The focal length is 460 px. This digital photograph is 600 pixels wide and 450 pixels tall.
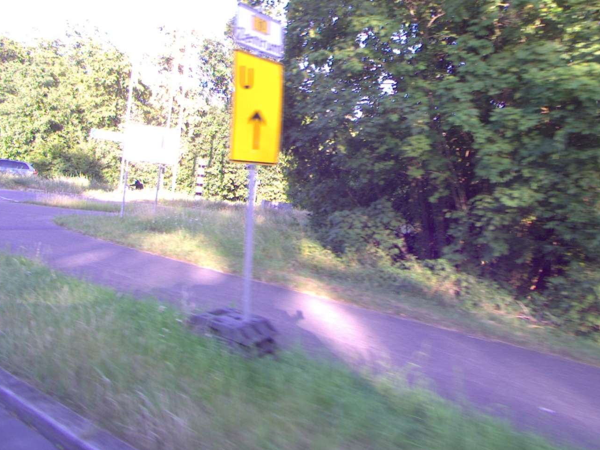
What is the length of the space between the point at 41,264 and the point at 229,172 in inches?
1802

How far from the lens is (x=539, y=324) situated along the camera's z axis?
6.57 metres

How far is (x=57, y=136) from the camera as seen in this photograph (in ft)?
159

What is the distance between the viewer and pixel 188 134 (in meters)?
52.2

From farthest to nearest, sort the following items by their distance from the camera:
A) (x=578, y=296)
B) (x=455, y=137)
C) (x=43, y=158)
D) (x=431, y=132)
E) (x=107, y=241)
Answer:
(x=43, y=158) > (x=455, y=137) > (x=107, y=241) > (x=431, y=132) > (x=578, y=296)

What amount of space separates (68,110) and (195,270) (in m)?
48.7

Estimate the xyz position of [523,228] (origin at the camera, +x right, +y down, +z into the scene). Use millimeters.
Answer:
(4434, 77, 8774)

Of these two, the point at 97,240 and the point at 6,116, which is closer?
the point at 97,240

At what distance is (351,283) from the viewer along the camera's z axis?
8.00m

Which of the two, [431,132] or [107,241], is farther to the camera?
[107,241]

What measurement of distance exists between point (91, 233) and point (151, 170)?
42377 millimetres

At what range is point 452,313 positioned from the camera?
6.78 meters

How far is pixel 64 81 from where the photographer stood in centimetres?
5971

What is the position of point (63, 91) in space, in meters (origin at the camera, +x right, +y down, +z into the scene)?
(-27.26, -15.01, 55.68)

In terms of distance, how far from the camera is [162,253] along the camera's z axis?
9.41 meters

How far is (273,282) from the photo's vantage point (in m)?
7.69

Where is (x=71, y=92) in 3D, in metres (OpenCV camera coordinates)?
(-28.83, -16.19, 60.81)

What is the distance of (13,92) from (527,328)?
203 ft

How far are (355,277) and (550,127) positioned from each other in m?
4.11

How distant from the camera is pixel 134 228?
1238cm

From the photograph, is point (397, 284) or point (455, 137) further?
point (455, 137)

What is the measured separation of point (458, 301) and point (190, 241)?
6.37 metres

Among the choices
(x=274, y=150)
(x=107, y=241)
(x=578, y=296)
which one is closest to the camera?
(x=274, y=150)
